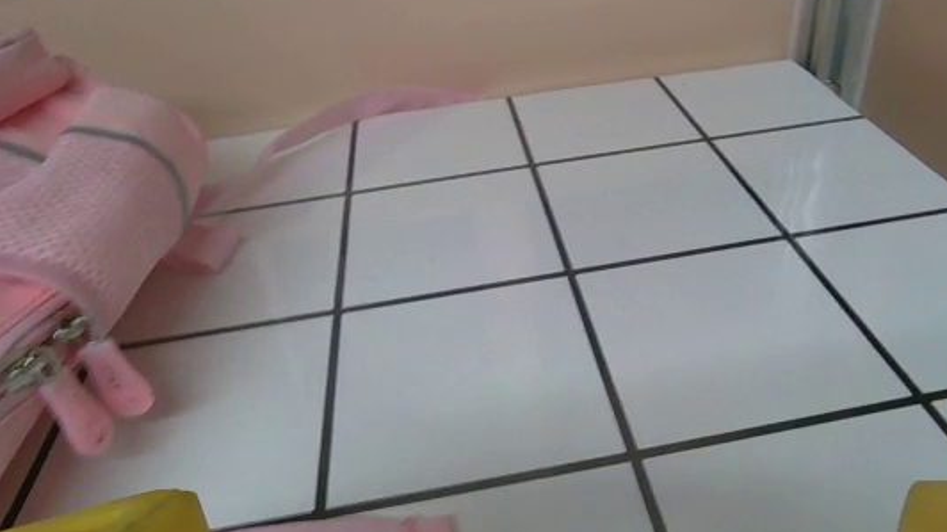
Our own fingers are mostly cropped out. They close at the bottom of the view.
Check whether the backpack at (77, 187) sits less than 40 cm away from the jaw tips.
Yes.
